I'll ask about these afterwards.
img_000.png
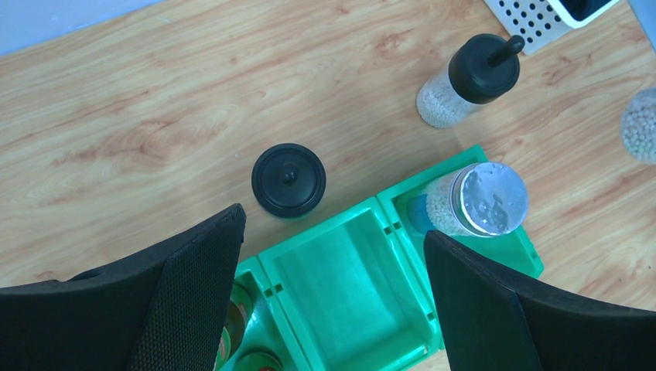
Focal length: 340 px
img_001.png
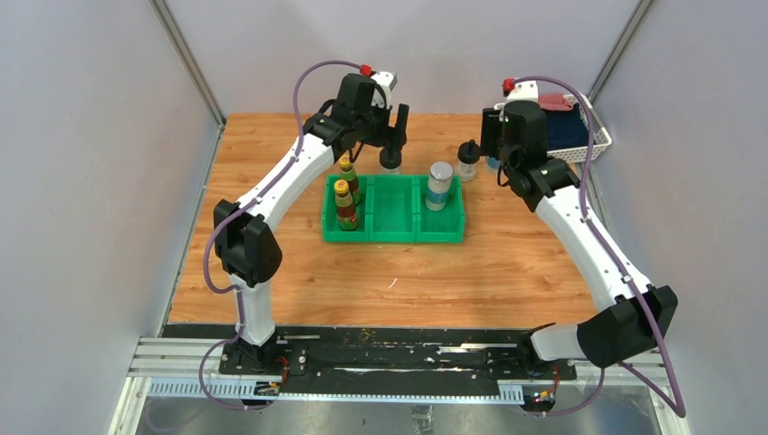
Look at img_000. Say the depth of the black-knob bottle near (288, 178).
It's about 10.7 inches away.
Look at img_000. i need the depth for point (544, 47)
I'd estimate 17.7 inches.
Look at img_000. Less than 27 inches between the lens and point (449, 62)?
Yes
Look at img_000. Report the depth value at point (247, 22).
Roughly 15.6 inches from the viewpoint.
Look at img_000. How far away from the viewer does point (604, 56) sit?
The camera is 18.2 inches from point (604, 56).
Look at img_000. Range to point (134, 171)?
Estimated at 14.2 inches.
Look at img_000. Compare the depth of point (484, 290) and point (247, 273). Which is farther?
It would be point (247, 273).
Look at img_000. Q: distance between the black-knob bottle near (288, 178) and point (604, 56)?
19.3 inches
